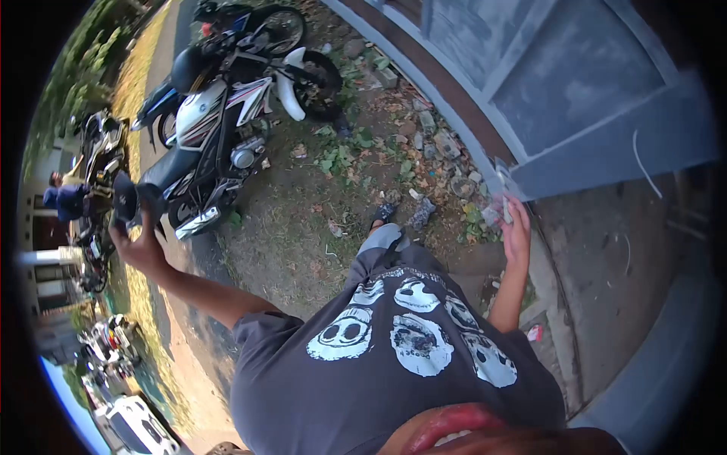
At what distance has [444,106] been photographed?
1254mm

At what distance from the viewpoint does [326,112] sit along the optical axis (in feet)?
5.03

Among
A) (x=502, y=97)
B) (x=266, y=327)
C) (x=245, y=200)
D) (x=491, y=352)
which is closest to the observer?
(x=491, y=352)

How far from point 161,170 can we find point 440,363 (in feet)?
4.99

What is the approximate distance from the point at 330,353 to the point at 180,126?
132.5 centimetres

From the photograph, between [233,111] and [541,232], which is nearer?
[233,111]

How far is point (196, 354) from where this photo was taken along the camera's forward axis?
160.5 centimetres

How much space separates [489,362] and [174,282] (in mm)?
578

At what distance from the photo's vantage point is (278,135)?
5.223 ft

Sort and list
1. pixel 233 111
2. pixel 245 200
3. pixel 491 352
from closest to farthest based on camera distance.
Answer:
pixel 491 352
pixel 233 111
pixel 245 200

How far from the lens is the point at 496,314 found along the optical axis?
1.426 ft

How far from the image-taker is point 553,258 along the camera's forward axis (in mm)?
1355

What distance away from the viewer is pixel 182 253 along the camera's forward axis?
61.90 inches

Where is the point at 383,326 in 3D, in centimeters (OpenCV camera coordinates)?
(1.3, 12.6, 27.1)

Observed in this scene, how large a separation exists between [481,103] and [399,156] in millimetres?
699

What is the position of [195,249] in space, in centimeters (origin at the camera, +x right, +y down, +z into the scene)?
(-160.6, 22.0, 163.3)

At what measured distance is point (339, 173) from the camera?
157.4 cm

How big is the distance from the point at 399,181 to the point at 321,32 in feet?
5.31

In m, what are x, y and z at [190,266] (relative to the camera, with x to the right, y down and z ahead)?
(-1.670, 0.374, 1.604)

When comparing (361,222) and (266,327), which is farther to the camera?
(361,222)

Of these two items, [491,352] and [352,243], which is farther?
[352,243]

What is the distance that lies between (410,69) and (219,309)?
1.62m

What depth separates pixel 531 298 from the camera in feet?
4.61
